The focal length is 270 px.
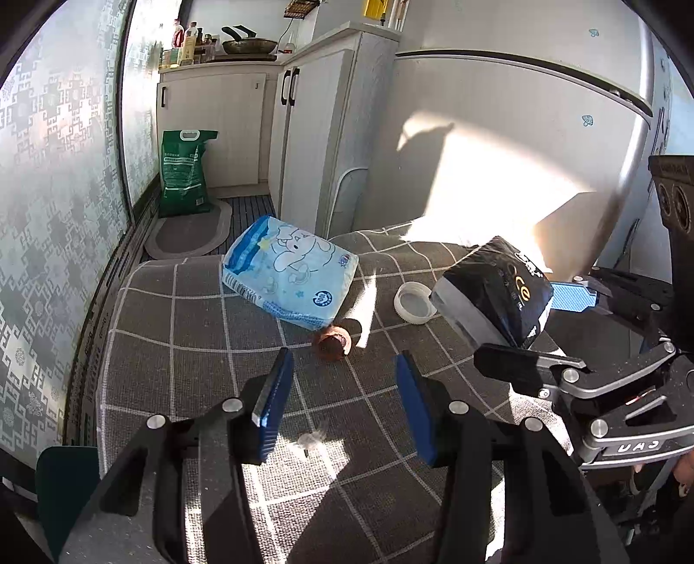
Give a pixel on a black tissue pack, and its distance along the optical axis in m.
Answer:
[499,291], 0.113 m

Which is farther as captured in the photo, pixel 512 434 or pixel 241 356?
pixel 241 356

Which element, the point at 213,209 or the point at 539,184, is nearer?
the point at 539,184

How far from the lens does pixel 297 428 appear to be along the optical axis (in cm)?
11.0

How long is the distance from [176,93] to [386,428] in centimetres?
140.1

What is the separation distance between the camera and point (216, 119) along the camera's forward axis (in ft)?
3.156

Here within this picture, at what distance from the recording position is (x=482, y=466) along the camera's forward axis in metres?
0.047

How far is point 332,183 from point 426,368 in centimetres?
45.2

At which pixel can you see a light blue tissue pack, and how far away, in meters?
[291, 273], 0.155 meters

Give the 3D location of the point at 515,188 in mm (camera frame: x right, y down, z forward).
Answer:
(161, -93, 202)

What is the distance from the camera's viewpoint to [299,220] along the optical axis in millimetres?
710

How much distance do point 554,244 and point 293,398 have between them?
0.234m

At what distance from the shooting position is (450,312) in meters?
0.116

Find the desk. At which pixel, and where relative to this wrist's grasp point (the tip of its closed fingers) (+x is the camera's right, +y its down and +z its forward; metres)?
(182,330), offset (-0.089, -0.011, -0.005)

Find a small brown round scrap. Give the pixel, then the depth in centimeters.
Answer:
(334, 343), 14.8 centimeters

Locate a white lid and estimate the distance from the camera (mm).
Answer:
(414, 302), 188 mm

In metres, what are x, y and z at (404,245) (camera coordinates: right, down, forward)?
(0.055, -0.038, 0.238)

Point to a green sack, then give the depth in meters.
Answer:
[184, 174], 0.979 meters

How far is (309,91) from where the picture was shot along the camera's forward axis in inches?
21.13

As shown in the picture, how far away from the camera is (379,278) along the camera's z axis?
19.4 cm

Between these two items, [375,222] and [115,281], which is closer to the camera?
[375,222]

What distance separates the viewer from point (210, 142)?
102.6 cm

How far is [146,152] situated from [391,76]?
1.209 meters
